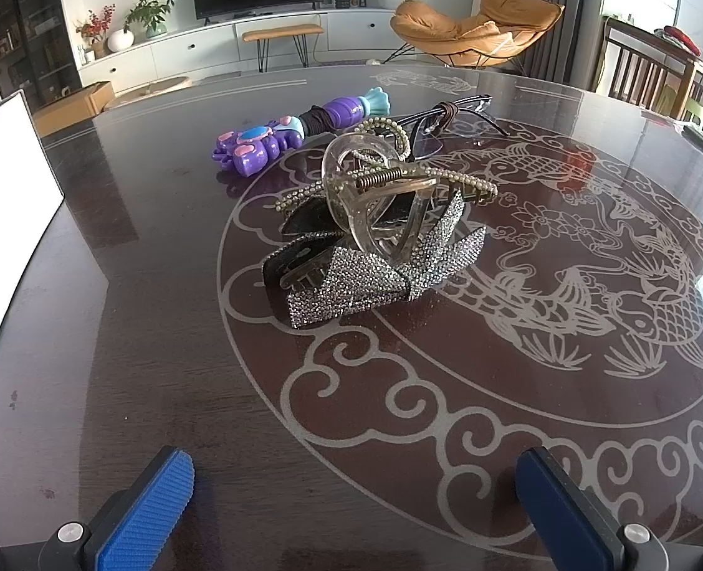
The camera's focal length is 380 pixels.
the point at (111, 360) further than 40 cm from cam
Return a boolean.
false

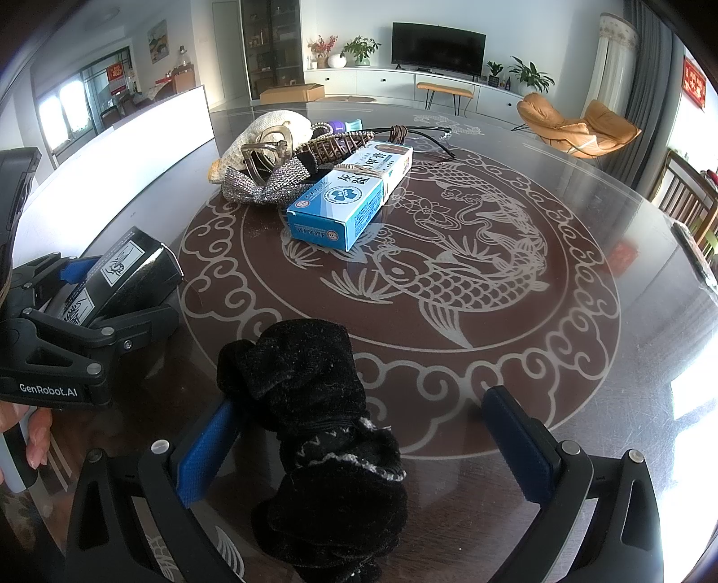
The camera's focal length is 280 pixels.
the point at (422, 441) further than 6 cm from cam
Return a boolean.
true

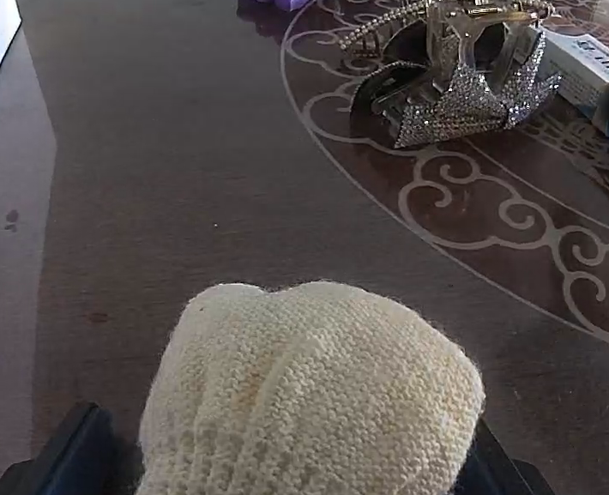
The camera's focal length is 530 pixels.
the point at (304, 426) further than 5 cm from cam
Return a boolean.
true

